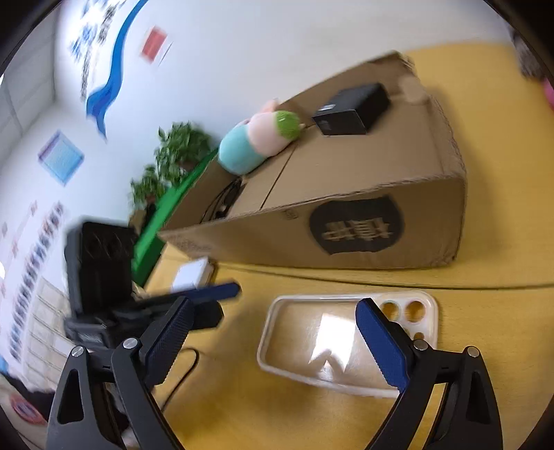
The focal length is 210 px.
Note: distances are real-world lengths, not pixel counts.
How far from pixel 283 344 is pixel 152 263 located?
3.273 ft

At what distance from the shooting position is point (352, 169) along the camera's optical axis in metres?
0.239

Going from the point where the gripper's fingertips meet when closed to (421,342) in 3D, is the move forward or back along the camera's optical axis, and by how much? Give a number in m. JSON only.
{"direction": "back", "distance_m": 0.064}

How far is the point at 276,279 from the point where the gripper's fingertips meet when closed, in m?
0.102

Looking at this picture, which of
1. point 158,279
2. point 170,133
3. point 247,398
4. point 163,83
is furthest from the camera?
point 170,133

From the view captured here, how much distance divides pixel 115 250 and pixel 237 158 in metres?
0.310

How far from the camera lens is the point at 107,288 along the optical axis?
14.0 centimetres

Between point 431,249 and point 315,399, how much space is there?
0.136 metres

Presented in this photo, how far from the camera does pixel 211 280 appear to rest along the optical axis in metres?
0.322

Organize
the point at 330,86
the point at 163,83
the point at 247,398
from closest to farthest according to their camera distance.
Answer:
the point at 247,398
the point at 330,86
the point at 163,83

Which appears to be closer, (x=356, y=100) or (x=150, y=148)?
(x=356, y=100)

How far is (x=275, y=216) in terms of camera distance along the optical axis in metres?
0.149

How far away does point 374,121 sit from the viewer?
25.3 cm

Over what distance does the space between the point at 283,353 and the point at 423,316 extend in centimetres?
12.1

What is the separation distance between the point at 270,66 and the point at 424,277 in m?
0.921

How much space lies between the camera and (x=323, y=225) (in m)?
0.135

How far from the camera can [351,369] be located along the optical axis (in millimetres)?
125

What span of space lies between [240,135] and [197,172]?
883 millimetres

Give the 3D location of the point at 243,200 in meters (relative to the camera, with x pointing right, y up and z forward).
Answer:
(-0.057, 0.072, 0.391)

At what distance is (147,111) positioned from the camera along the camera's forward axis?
1.081m

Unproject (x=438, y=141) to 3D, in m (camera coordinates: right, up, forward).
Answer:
(0.184, 0.109, 0.165)

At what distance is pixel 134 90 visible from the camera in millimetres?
919

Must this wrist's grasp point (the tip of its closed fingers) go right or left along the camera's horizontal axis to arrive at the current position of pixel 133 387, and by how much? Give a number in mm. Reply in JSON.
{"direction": "left", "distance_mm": 47}

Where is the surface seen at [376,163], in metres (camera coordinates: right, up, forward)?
(0.121, 0.089, 0.217)

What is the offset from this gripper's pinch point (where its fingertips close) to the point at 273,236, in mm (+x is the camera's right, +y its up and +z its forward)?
(-2, 39, 49)

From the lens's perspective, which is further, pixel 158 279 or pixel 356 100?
pixel 158 279
